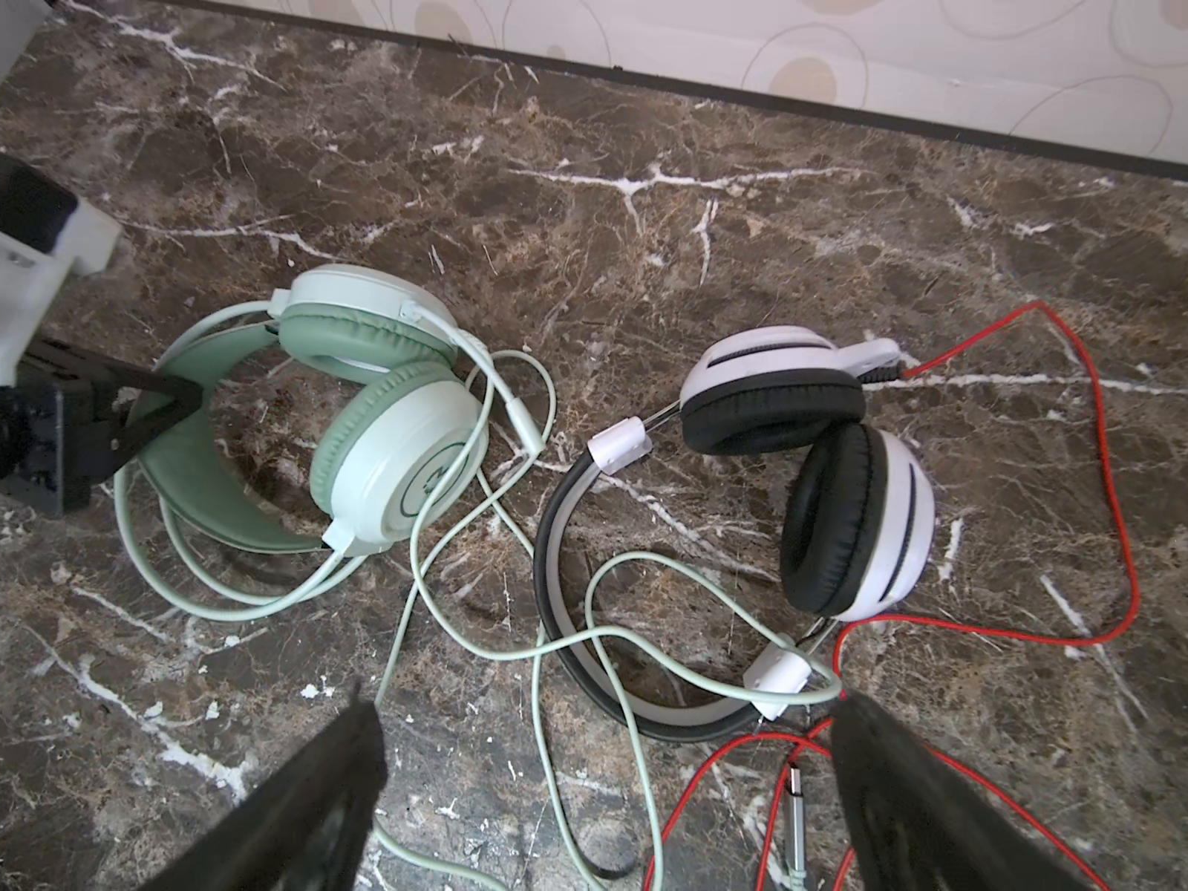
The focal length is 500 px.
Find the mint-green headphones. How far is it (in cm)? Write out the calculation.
Position in the image: (356, 323)
Endpoints: (174, 513), (458, 329)
Size in pixels = sqrt((458 - 174)**2 + (513 - 329)**2) = 338 px
True size ~ 20.4 cm
Distance from the camera = focal length * true size / size in pixels = 500 * 20.4 / 338 = 30.2 cm
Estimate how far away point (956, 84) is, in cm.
39.4
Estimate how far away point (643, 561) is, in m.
0.323
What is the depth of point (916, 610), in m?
0.306
